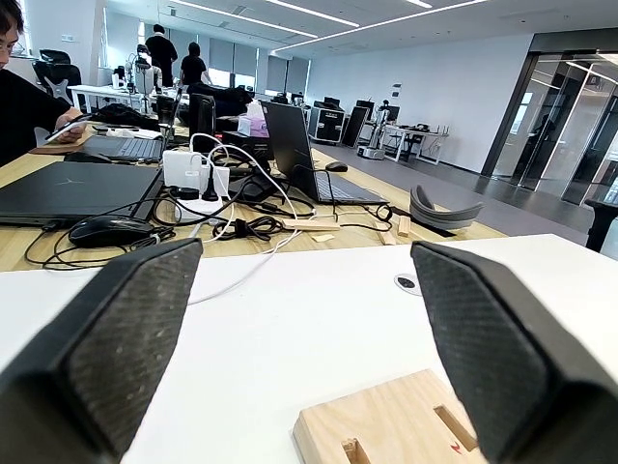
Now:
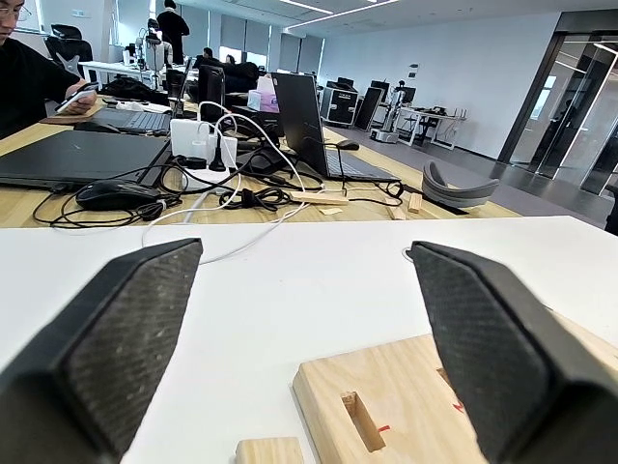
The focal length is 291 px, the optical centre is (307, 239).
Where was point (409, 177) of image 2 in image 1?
[397, 198]
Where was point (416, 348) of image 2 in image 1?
[413, 386]
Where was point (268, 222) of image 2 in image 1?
[262, 253]
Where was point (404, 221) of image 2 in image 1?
[394, 246]
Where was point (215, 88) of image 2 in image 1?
[206, 116]
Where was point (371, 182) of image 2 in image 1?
[360, 205]
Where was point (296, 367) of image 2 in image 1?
[297, 414]
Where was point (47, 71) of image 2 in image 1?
[37, 100]
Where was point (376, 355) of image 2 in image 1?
[374, 396]
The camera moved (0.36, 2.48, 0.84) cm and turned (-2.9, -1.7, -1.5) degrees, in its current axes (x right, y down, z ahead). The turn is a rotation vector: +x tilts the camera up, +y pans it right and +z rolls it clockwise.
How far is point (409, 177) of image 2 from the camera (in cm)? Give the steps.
In image 1: (397, 198)
Lens distortion: small
With the camera's turn undone = (397, 198) rotated by (2.9, 1.7, 1.5) degrees = (409, 185)
Shift in y = 185 − 177 = 8 px, too small to triangulate
Depth by eye ≈ 94.3 cm
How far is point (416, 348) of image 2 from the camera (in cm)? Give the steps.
In image 1: (413, 386)
Lens distortion: small
With the camera's turn undone = (413, 386) rotated by (2.9, 1.7, 1.5) degrees = (417, 372)
Shift in y = 372 − 348 = 24 px
Pixels from centre = 372 − 239 = 133 px
Depth = (focal length × move down − pixels from centre × move ahead) ÷ shift = (291 × 2.48 − 133 × 0.84) ÷ 24 = (721.68 − 111.72) ÷ 24 = 609.96 ÷ 24 = 25.4 cm
